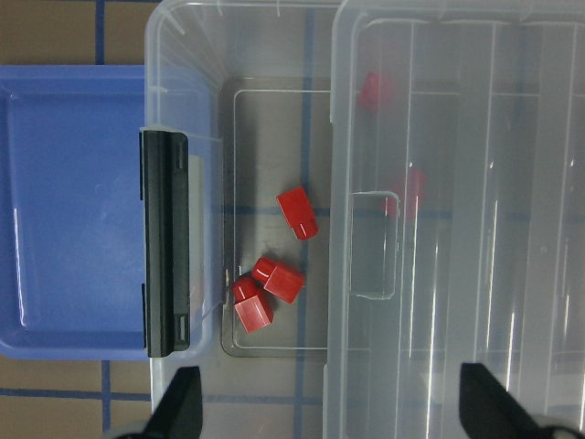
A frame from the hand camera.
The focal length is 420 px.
Input: Forward distance along the approach axis, fingertips to the blue tray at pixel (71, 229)?
Output: 0.336m
Input: Work out whether, in its camera frame, the gripper shifts up or down to point straight at the blue tray.
Output: up
Input: Should the jaws be shifted right to match up with the blue tray? True or false?
Output: false
